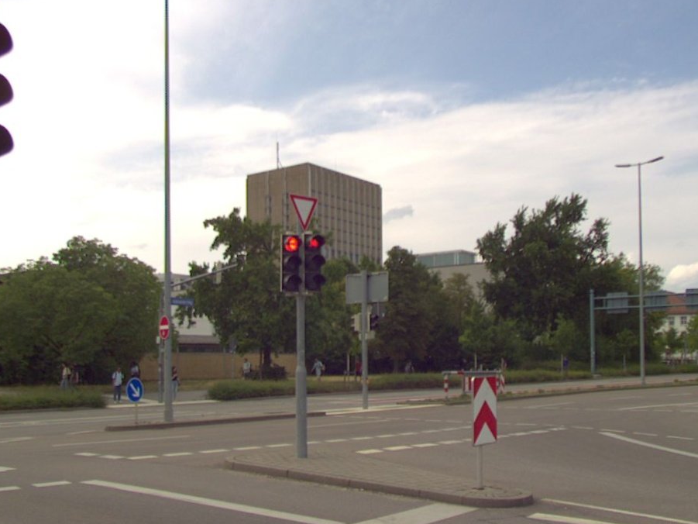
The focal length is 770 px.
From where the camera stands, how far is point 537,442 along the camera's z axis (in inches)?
564

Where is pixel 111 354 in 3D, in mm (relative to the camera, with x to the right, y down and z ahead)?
(-14892, 5635, 47491)

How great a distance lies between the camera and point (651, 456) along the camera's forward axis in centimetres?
1270

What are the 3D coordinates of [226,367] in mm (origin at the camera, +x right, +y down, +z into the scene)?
(-10220, 8510, 63559)

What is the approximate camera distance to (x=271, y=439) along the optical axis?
15.2 metres

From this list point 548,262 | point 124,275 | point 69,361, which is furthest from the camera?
point 548,262

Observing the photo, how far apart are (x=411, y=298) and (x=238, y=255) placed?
20392 millimetres

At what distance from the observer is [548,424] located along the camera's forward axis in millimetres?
18094

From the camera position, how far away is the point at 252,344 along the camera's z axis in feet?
163

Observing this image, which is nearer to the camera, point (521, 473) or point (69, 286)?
point (521, 473)

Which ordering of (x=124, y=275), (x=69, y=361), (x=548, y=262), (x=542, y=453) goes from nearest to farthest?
(x=542, y=453) < (x=69, y=361) < (x=124, y=275) < (x=548, y=262)

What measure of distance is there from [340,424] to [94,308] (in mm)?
21138

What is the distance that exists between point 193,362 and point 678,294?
41210mm

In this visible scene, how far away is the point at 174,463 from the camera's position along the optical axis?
11005mm

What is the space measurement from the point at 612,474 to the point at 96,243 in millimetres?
37635

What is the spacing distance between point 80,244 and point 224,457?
32.2 m

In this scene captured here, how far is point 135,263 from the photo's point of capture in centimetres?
4251

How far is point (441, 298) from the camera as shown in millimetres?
78432

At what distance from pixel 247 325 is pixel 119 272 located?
12.4 m

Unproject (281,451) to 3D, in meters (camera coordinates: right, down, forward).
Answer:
(-1.13, 3.07, 12.63)

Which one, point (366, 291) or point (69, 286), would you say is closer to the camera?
point (366, 291)

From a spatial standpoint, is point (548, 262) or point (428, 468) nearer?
point (428, 468)

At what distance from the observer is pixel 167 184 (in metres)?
20.5
